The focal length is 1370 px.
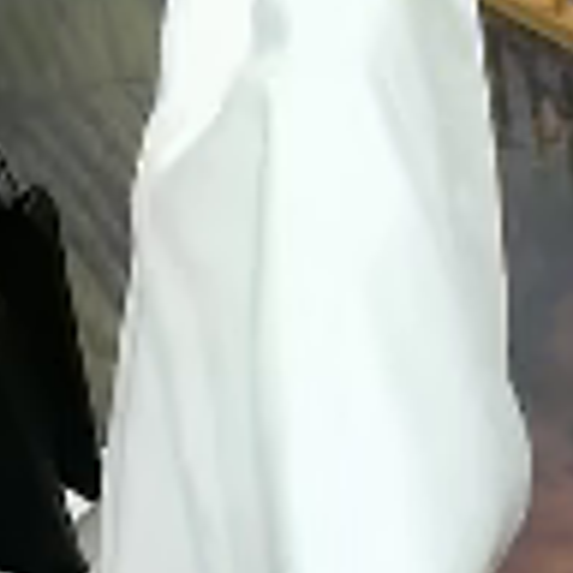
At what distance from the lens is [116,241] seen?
780 mm

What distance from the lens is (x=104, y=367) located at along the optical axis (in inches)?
27.28

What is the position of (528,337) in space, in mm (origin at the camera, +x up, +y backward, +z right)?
(-24, -646, 115)

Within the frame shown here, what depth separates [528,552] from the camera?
543 millimetres

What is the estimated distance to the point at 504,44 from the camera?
0.861 m

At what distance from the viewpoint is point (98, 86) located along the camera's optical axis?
931 mm

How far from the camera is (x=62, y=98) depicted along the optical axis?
928 mm

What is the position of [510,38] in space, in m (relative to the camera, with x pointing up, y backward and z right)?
(0.153, -0.865, 0.139)

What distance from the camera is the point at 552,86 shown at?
81.1cm

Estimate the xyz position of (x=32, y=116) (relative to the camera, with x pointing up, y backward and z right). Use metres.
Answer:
(0.110, -0.919, -0.165)

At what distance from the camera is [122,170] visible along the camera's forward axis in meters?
0.840

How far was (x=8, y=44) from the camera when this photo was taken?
1011mm
